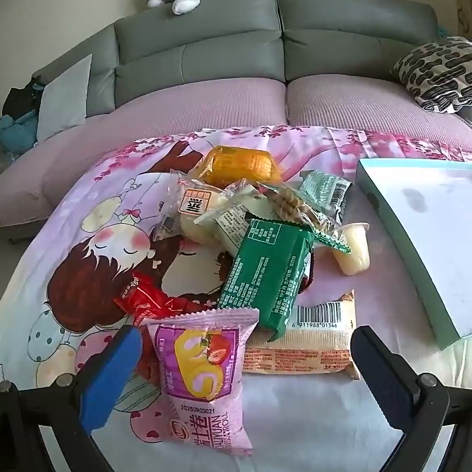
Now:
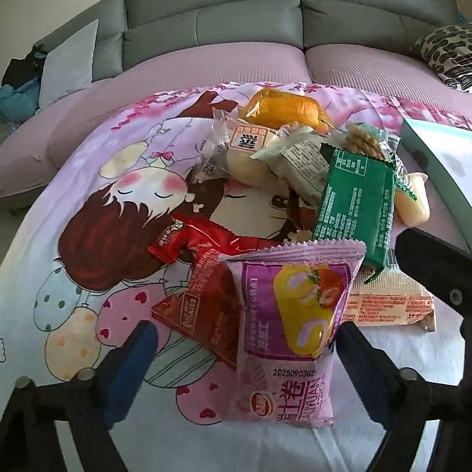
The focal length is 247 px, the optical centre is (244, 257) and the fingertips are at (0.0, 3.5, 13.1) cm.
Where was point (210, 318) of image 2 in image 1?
[146, 364]
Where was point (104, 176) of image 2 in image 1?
[84, 229]
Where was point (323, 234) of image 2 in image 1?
[226, 302]
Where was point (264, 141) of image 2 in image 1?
[208, 204]
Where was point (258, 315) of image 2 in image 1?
[164, 366]
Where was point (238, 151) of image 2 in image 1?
[185, 215]
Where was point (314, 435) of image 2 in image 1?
[235, 461]
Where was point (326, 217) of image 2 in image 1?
[231, 286]
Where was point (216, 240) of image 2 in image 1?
[155, 300]
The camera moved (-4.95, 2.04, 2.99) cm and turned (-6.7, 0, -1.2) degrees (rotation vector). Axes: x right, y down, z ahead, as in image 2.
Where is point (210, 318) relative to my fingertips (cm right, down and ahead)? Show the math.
Same point in image 1: (146, 364)
Lens distortion: too large to triangulate
Depth by eye ≈ 12.1 cm
Right of the camera = (x − centre x) × depth / focal length = (210 − 244) × 12.1 / 247 = -1.7 cm
Down from the camera = (y − centre y) × depth / focal length = (318 − 257) × 12.1 / 247 = 3.0 cm
From the fingertips = (right, down, depth) − fingertips = (-1.7, 3.0, 12.1) − (0.0, 3.5, 13.1) = (-1.7, -0.5, -1.0) cm
If I closed now, would that point be between the fingertips? yes
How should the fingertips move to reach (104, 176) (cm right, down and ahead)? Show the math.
Same point in image 1: (84, 229)
Lens distortion: too large to triangulate
Depth by eye ≈ 24.7 cm
Right of the camera ≈ -16.6 cm
Down from the camera ≈ -9.6 cm
From the fingertips = (right, down, depth) − fingertips = (-16.6, -9.6, 24.7) − (0.0, 3.5, 13.1) = (-16.6, -13.1, 11.6) cm
If I closed now, would that point be between the fingertips? no
